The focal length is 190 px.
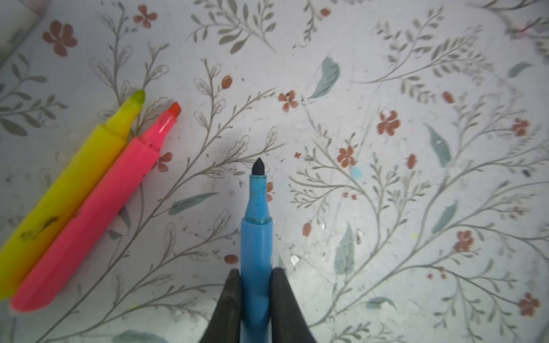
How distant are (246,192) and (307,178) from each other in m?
0.04

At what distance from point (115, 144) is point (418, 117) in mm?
185

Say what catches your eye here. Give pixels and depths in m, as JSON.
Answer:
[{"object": "yellow pen", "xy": [67, 189], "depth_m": 0.095}, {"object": "blue pen", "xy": [256, 235], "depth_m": 0.084}, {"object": "pink pen", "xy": [94, 213], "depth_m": 0.097}]

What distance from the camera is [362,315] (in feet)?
0.41

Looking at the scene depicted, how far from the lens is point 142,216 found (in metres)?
0.11

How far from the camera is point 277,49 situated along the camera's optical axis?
0.12 meters

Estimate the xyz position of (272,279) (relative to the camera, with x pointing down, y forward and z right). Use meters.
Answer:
(0.045, 0.084, 0.006)

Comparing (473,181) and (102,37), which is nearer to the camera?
(102,37)

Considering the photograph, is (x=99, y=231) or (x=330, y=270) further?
(x=330, y=270)

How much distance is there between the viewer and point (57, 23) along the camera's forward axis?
0.10 m

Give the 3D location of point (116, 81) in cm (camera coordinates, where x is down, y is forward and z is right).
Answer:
(-4.6, 10.7, -7.9)

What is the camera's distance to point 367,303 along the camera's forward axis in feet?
0.42

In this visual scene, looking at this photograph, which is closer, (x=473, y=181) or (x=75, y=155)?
(x=75, y=155)

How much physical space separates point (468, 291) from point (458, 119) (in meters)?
0.11

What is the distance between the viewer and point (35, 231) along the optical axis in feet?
0.30

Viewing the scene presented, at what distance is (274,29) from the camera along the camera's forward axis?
0.12m

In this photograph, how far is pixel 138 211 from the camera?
110 millimetres

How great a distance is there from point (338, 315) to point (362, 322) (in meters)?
0.02
